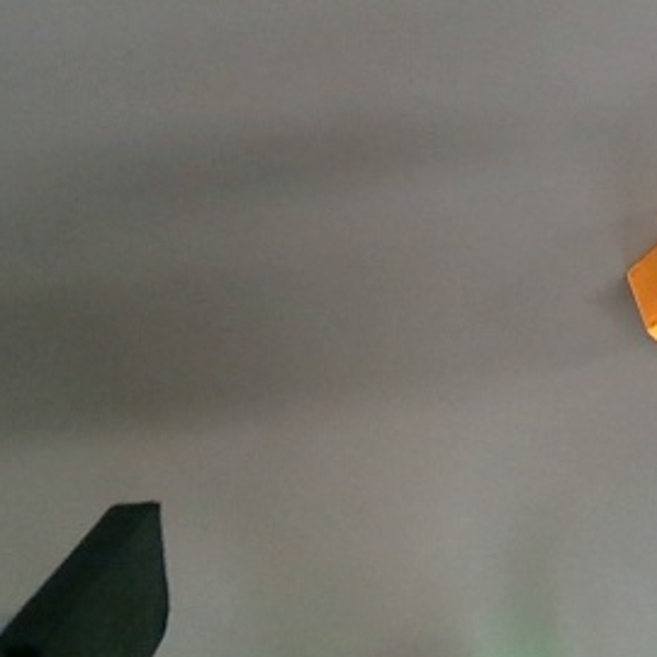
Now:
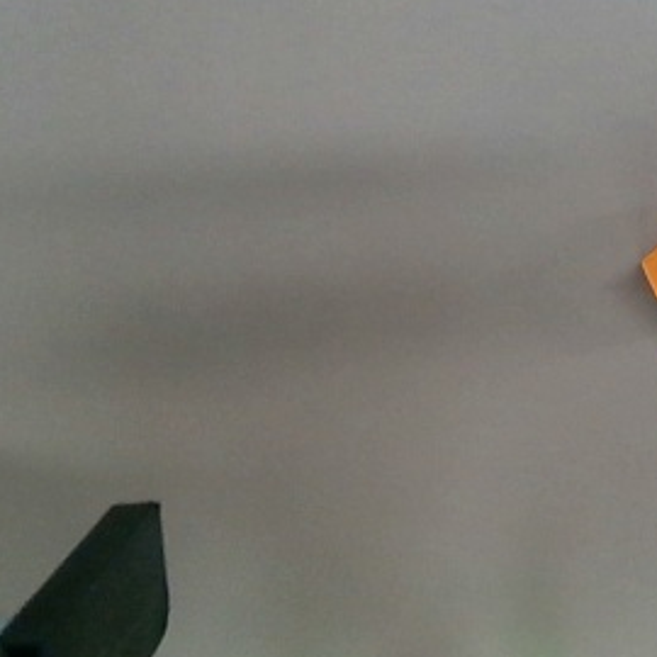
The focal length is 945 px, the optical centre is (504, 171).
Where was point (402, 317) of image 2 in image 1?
[371, 343]
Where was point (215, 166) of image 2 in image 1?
[148, 202]
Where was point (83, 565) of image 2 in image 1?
on the gripper
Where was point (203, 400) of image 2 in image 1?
[165, 437]
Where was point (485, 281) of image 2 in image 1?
[458, 302]
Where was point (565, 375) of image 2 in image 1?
[549, 389]
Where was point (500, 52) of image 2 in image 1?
[460, 60]
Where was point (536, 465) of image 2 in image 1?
[522, 475]
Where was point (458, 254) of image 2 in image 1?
[428, 276]
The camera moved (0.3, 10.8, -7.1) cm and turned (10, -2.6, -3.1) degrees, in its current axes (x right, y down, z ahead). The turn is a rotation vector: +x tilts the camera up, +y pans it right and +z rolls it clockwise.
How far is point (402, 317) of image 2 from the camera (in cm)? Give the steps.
Match in image 1: (371, 343)
Lens distortion: small
With the camera's turn undone = (371, 343) rotated by (-10, 2.6, 3.1) degrees = (395, 512)
Parallax in y = 512 − 317 = 195 px
Pixels from centre = 512 − 171 = 341 px
Depth = (focal length × move down − pixels from centre × move ahead) ÷ parallax = (945 × 10.8 − 341 × (-7.1)) ÷ 195 = (10206 − (-2421.1)) ÷ 195 = 12627.1 ÷ 195 = 64.8 cm
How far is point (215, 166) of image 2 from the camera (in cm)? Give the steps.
Match in image 1: (148, 202)
Lens distortion: small
With the camera's turn undone = (148, 202) rotated by (-10, 2.6, 3.1) degrees = (184, 349)
Parallax in y = 349 − 166 = 183 px
Pixels from centre = 349 − 171 = 178 px
Depth = (focal length × move down − pixels from centre × move ahead) ÷ parallax = (945 × 10.8 − 178 × (-7.1)) ÷ 183 = (10206 − (-1263.8)) ÷ 183 = 11469.8 ÷ 183 = 62.7 cm
